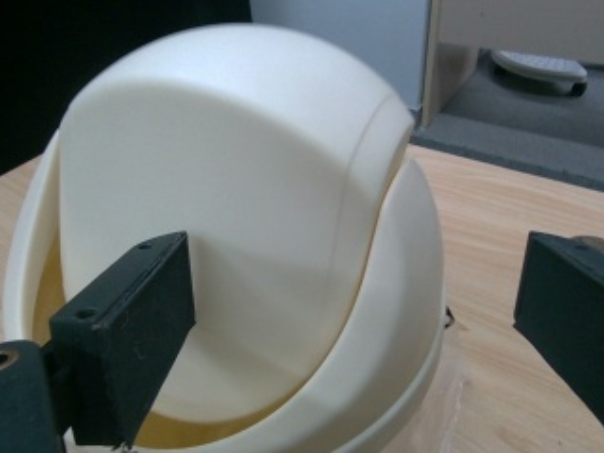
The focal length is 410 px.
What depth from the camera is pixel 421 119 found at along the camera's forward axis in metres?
1.526

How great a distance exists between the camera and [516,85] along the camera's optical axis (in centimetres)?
169.2

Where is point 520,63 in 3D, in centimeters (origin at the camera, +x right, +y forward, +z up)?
(88.4, 161.8, 66.2)

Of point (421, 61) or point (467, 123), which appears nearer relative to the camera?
point (421, 61)

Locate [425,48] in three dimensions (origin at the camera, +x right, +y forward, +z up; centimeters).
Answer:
(41.7, 136.0, 60.1)

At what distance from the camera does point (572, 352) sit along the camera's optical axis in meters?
0.077

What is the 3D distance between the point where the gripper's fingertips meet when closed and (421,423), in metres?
0.158

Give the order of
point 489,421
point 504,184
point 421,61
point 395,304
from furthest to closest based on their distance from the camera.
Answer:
point 421,61 → point 504,184 → point 489,421 → point 395,304

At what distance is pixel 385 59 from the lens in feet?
4.807

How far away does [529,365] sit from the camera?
237 millimetres

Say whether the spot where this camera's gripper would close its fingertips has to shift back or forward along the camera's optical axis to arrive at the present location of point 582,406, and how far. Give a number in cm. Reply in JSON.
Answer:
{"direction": "forward", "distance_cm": 10.4}

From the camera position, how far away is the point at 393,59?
144.9 cm

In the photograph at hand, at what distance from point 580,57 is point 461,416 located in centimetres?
127.9

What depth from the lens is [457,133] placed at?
1477mm

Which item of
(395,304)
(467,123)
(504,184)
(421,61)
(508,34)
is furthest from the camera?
(467,123)

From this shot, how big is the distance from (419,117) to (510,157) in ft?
1.194

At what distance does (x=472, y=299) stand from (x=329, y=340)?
21.3cm

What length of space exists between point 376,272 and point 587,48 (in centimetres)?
136.6

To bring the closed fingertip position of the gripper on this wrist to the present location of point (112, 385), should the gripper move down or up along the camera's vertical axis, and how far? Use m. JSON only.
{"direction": "down", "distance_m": 0.018}

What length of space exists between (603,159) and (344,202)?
1.539m

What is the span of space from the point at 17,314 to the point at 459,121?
1628 millimetres

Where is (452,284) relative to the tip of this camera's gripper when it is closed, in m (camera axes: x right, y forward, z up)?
(0.093, 0.175, -0.034)

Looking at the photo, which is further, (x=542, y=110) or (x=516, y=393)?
(x=542, y=110)

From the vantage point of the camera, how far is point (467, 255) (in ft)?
1.000

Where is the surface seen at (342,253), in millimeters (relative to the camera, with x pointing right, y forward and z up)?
(9, 91, -6)

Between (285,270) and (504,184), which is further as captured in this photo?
(504,184)

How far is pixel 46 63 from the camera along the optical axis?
122.4 centimetres
